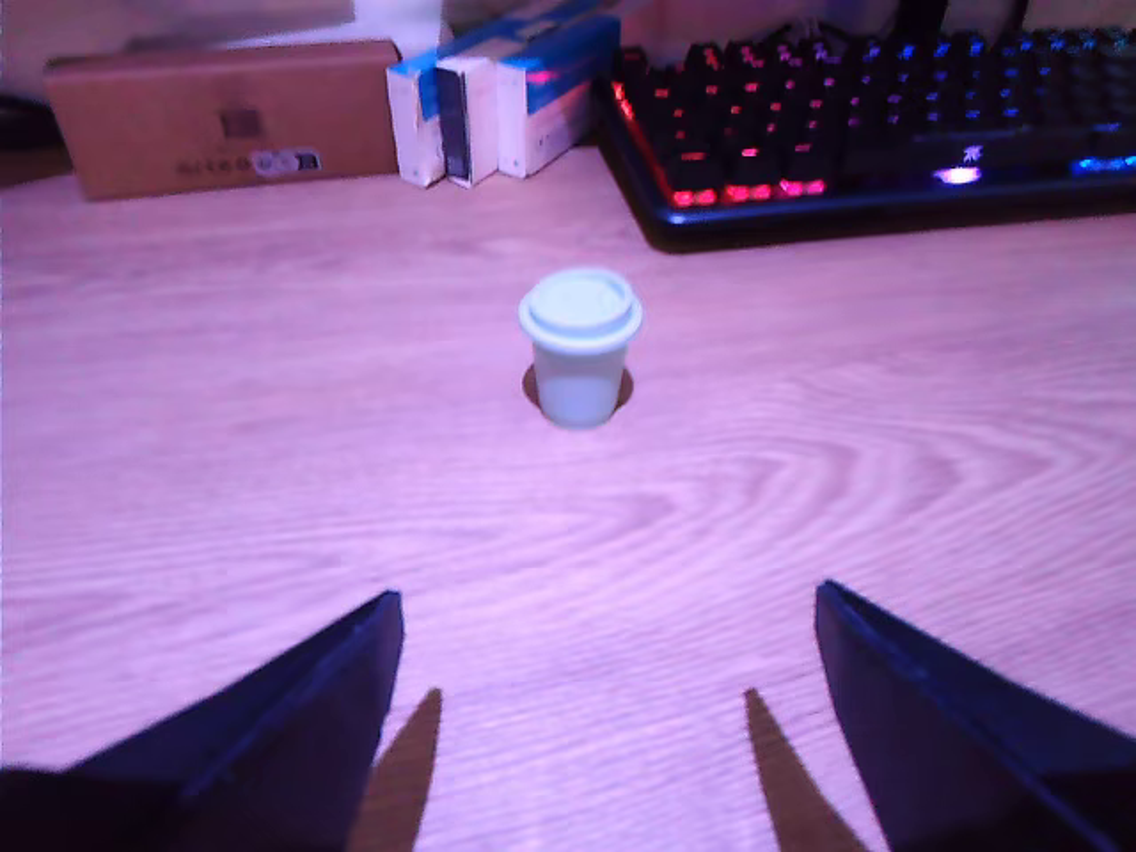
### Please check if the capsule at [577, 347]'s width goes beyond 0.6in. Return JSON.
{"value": true}

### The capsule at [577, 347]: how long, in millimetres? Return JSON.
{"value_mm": 48}

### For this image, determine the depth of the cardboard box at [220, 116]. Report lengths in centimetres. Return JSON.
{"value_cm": 35.1}

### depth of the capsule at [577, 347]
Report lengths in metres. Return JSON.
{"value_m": 0.225}

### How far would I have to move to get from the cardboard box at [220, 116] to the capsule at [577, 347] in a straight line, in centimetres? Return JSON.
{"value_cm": 22.9}

